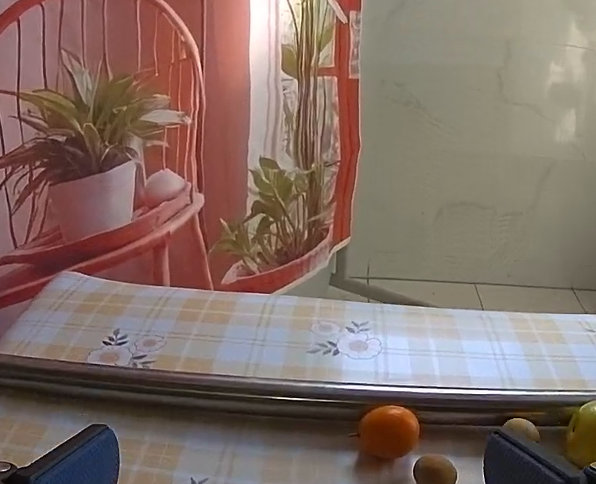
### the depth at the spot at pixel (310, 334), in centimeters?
roughly 52.0 cm

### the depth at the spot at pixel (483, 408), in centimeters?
roughly 39.5 cm

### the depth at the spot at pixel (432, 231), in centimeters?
roughly 151.9 cm

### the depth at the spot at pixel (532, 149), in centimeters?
roughly 142.7 cm

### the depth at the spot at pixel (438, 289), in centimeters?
roughly 154.5 cm

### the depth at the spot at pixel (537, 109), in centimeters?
roughly 138.6 cm

